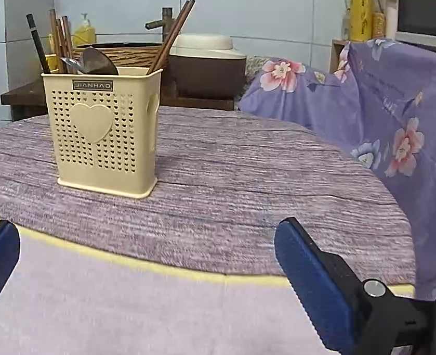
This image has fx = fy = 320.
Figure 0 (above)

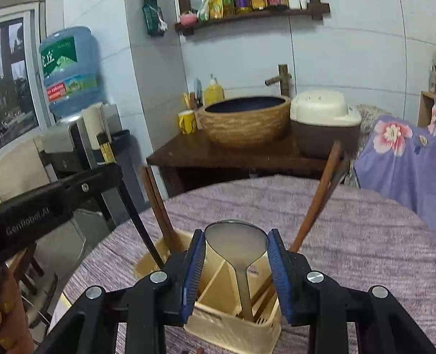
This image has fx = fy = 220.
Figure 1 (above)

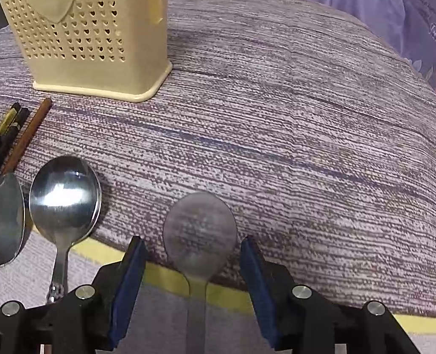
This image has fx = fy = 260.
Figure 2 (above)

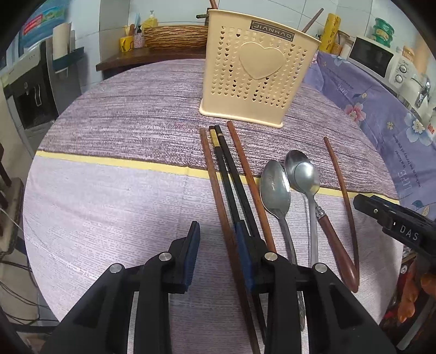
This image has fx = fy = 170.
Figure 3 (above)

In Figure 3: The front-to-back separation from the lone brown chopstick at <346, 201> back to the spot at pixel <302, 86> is 0.270 m.
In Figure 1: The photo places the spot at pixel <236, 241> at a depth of 0.122 m.
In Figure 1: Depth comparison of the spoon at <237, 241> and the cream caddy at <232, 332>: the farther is the cream caddy.
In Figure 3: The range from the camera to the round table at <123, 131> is 0.189 m.
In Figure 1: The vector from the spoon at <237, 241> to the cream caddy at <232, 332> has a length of 0.118 m.
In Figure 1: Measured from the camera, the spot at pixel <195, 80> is 1.130 m away.
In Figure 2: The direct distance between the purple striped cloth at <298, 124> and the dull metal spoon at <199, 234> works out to 0.114 m.
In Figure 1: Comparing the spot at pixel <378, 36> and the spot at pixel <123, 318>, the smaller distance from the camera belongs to the spot at pixel <123, 318>.
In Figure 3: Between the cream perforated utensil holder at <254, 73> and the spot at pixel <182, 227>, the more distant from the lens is the cream perforated utensil holder at <254, 73>.
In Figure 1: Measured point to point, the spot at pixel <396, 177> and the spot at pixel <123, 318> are 0.733 m apart.
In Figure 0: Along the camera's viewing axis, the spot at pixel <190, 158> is 0.519 m out.
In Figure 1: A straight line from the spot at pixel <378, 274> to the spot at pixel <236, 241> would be 0.315 m long.
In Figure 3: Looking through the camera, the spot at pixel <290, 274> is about 0.061 m away.
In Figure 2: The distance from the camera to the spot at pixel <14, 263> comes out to 0.109 m.
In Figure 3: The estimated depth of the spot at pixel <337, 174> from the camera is 0.201 m.
